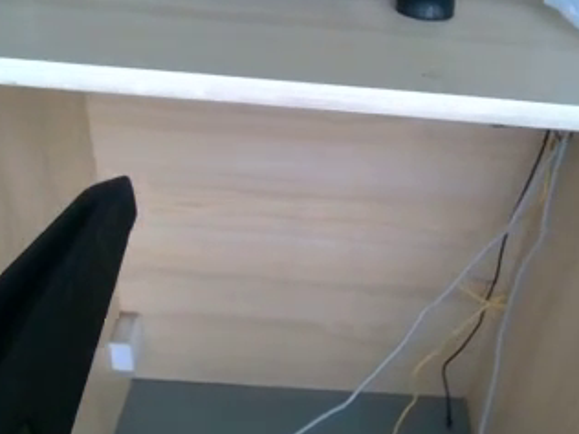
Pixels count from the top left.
**Question:** i need the depth for pixel (96, 401)
**Answer:** ~1.089 m

**Question:** i need the depth for pixel (195, 187)
**Answer:** ~0.988 m

**Question:** i need the depth for pixel (462, 220)
**Answer:** ~0.998 m

**Question:** i need the depth for pixel (268, 227)
**Answer:** ~1.034 m

**Question:** i need the depth for pixel (255, 392)
**Answer:** ~1.265 m

